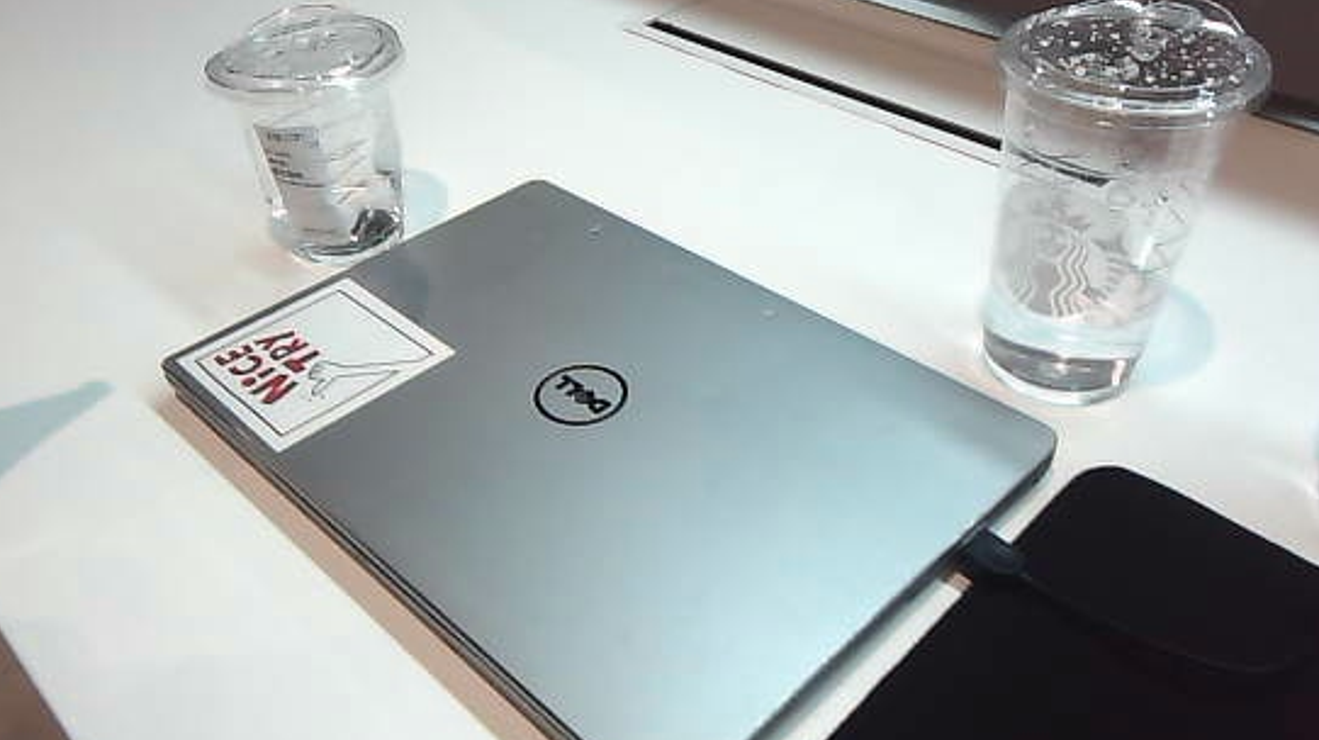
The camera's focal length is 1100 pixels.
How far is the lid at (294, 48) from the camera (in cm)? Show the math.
Real size ≈ 8.6 cm
Edges: (227, 48), (400, 48)
Size in pixels = 400 − 227 = 173 px
Distance from the camera = focal length × real size ÷ size in pixels = 1100 × 8.6 ÷ 173 = 54.7 cm
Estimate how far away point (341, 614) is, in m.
0.41
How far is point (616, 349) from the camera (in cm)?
49.6
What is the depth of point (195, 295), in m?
0.58
